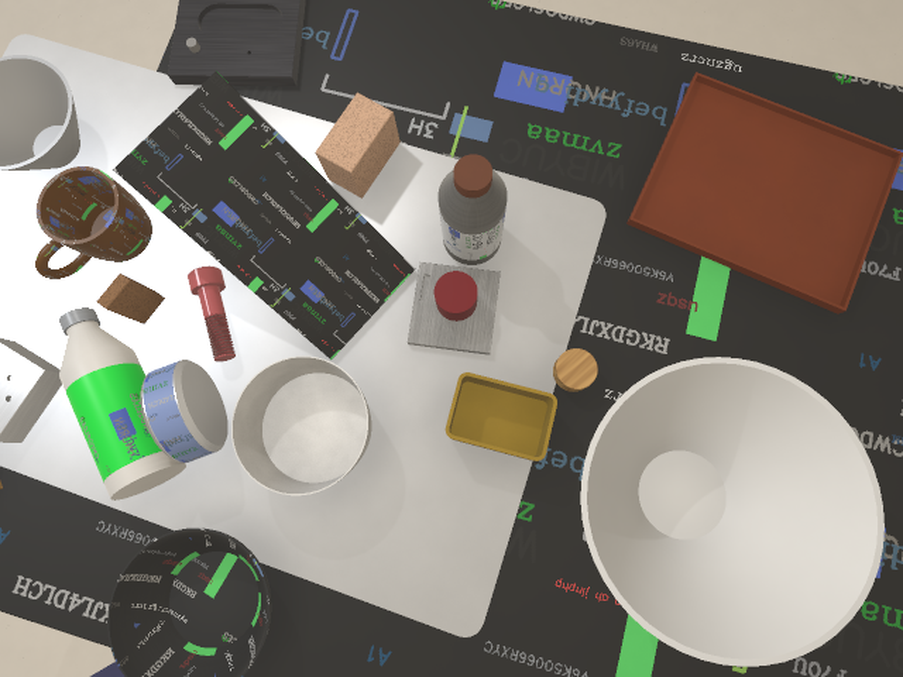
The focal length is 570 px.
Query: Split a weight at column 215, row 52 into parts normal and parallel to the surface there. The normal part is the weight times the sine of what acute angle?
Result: 90 deg
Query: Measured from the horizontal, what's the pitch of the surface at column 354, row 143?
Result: 0 deg
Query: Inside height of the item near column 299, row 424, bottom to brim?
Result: 0.052 m
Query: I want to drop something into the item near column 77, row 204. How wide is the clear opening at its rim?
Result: 0.068 m
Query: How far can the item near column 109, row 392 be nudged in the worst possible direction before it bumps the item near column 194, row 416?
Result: 0.004 m
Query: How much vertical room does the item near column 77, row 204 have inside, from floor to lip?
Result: 0.062 m
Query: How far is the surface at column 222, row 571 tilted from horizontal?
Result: 0 deg
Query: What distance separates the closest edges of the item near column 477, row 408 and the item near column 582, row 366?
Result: 0.017 m
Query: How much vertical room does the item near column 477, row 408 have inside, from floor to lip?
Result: 0.041 m
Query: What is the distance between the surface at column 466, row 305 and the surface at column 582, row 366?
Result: 0.118 m
